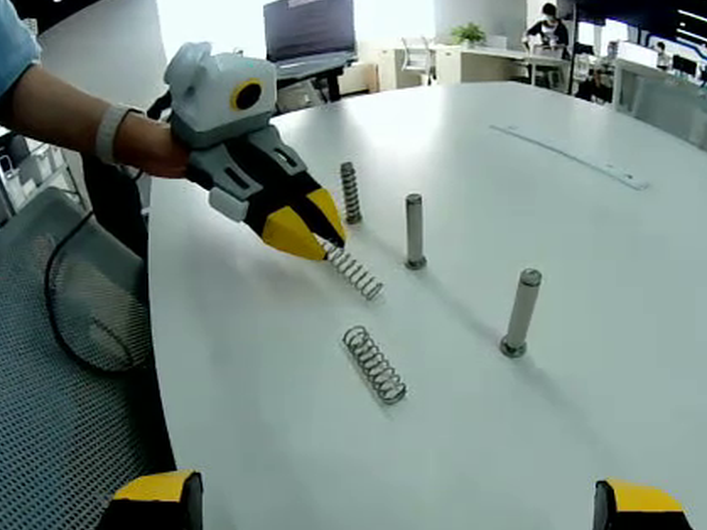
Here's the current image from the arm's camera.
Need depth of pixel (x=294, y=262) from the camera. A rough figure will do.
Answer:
12 in.
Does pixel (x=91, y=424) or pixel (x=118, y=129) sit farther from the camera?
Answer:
Pixel (x=118, y=129).
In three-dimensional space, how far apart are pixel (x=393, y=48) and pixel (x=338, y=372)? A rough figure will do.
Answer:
184 in.
